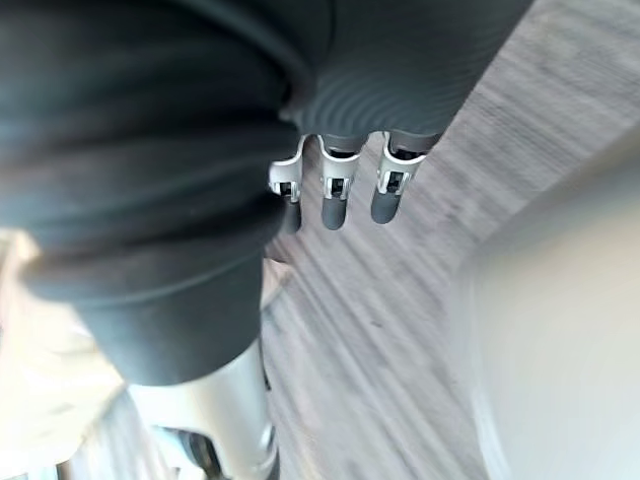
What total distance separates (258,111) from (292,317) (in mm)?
773

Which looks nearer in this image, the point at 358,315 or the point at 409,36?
the point at 409,36

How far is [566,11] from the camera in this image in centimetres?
51.3

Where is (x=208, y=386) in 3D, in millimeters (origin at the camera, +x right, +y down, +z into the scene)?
(-25, 33, 67)

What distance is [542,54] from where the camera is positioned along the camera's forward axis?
52.7cm

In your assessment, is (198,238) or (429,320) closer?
(198,238)

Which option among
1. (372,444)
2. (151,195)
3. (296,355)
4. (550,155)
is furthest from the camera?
(296,355)

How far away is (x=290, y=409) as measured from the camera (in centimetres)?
76.3

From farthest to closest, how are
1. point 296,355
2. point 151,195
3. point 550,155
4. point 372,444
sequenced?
point 296,355 → point 372,444 → point 550,155 → point 151,195

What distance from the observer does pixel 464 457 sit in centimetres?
52.2

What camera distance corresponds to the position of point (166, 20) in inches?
1.64

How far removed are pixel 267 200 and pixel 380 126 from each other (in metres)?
0.045

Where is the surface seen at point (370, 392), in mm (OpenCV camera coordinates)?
(108, 323, 642)

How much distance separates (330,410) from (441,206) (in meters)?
0.514

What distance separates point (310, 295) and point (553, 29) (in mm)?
683

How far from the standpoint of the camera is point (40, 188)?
0.045 m

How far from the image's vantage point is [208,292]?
0.200ft

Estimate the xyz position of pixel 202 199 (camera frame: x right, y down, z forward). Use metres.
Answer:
(-0.021, -0.007, 0.055)

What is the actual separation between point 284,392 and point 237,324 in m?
0.808

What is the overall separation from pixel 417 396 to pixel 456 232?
320 mm

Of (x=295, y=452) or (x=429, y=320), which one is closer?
(x=429, y=320)

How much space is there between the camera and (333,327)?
28.27 inches

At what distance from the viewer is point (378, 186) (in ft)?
0.542
